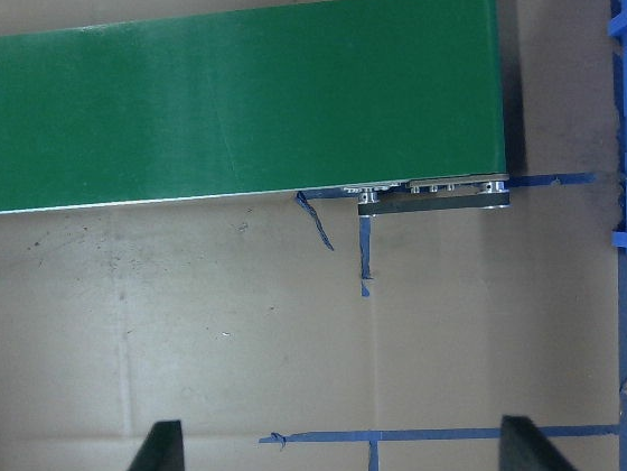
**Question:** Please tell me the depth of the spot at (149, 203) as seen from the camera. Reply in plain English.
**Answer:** The camera is separated from the spot at (149, 203) by 51.1 centimetres.

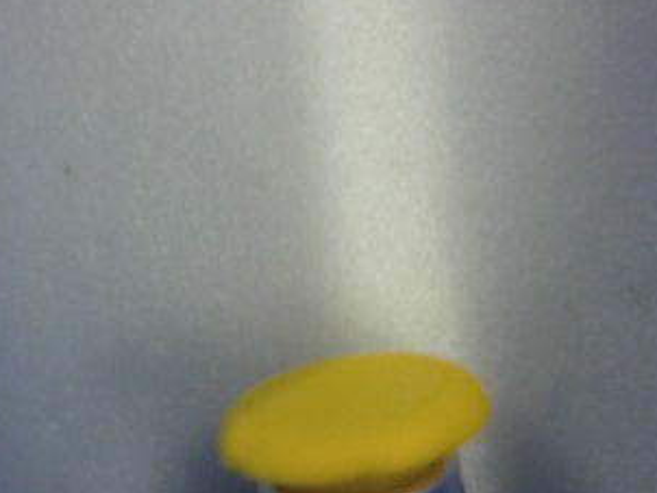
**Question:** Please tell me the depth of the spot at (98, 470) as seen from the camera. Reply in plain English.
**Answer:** The camera is separated from the spot at (98, 470) by 16.6 centimetres.

